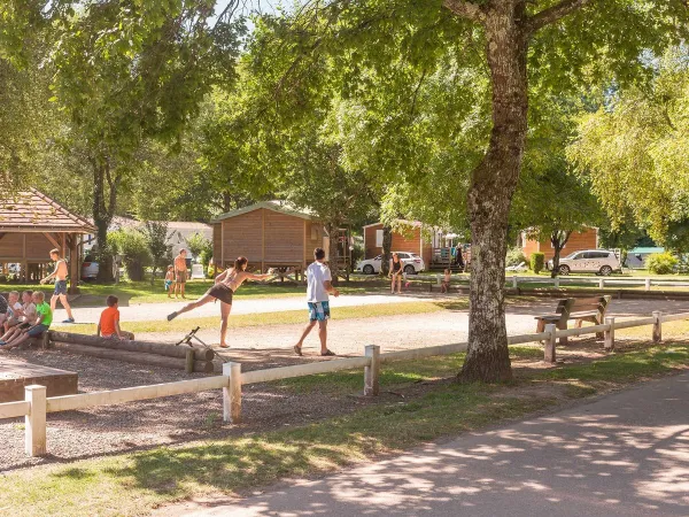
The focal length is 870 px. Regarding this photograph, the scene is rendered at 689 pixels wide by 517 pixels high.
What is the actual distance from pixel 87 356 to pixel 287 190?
84.5 ft

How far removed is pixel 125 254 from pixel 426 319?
2453cm

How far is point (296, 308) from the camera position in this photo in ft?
90.3

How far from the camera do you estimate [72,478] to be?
7121 mm

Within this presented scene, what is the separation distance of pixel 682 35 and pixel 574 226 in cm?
1724

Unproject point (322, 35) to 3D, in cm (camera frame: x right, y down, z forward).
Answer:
(-36, -359, 1402)

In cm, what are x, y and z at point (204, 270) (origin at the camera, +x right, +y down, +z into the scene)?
(-886, 77, 5534)

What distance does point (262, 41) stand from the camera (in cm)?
1469

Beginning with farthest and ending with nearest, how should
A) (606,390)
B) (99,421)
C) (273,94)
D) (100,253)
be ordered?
(100,253), (273,94), (606,390), (99,421)

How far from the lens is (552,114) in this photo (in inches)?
1128

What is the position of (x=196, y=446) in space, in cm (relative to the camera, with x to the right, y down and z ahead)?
(-144, 183, 852)

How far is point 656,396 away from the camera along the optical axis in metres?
11.5

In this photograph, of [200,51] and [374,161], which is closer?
[200,51]

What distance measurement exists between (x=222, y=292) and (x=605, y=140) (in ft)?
48.6

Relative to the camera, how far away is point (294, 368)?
1015 centimetres

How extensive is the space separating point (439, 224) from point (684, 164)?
12.3 m

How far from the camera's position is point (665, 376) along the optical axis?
44.5ft

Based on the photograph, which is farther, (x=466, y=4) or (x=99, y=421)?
(x=466, y=4)

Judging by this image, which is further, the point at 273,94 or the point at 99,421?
the point at 273,94

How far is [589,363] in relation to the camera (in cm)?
1471

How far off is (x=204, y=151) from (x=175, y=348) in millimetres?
3303

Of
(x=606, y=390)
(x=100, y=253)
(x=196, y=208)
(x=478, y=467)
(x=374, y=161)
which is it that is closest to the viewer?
(x=478, y=467)

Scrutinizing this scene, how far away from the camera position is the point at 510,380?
40.4 feet
